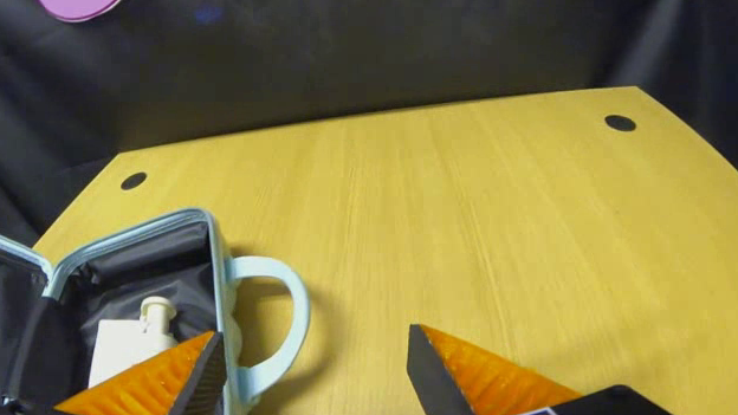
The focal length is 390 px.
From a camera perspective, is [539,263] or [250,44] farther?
[250,44]

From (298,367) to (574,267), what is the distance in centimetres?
28.6

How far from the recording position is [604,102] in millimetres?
589

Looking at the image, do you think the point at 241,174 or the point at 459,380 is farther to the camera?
the point at 241,174

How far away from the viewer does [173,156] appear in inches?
26.34

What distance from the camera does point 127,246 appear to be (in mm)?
380

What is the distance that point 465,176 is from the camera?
0.49 meters

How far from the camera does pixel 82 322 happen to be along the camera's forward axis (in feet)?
1.11

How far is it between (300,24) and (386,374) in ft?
1.83

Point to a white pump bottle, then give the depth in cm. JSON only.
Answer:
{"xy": [156, 316], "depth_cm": 34.0}

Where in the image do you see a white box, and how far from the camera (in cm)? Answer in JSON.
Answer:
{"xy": [118, 348], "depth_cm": 30.8}

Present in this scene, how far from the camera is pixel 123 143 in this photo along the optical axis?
66.4 centimetres

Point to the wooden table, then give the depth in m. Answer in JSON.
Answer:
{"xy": [500, 238], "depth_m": 0.394}

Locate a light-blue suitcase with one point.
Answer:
(209,281)

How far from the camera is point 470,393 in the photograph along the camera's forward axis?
0.10 m

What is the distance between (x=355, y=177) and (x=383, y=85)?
0.22 m

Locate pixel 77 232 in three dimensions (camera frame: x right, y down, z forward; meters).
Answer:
(-0.499, 0.060, 0.512)

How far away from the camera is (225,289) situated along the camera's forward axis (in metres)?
0.31

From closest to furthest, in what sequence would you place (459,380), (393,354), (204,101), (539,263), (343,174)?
(459,380) < (393,354) < (539,263) < (343,174) < (204,101)

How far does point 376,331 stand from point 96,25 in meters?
0.71

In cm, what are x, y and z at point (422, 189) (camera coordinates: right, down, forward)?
(7.0, -2.5, 48.3)
